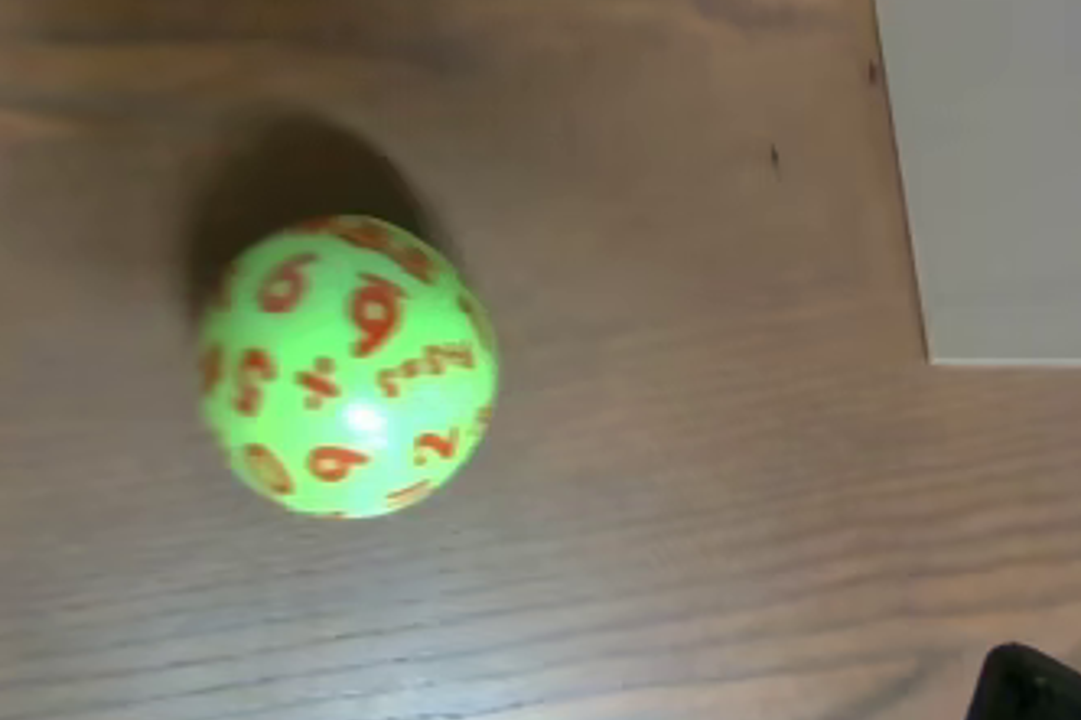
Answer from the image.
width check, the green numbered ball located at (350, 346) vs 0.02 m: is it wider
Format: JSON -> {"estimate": true}
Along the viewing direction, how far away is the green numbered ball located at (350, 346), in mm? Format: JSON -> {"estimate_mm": 205}
